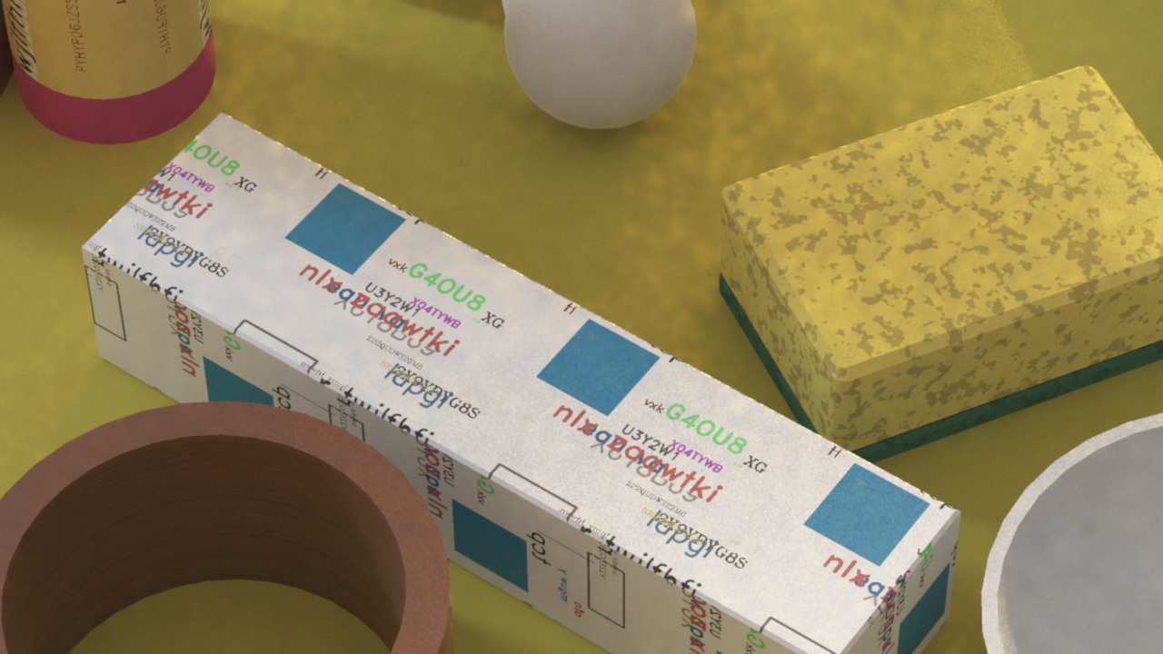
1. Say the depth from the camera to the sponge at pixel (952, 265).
Approximately 80.0 cm.
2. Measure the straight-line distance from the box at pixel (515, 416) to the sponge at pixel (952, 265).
Approximately 9.8 cm.
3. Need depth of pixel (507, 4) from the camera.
Approximately 86.1 cm.
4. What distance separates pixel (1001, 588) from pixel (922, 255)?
Approximately 8.3 cm.
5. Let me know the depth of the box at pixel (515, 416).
Approximately 77.2 cm.
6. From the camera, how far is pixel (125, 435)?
Approximately 75.6 cm.
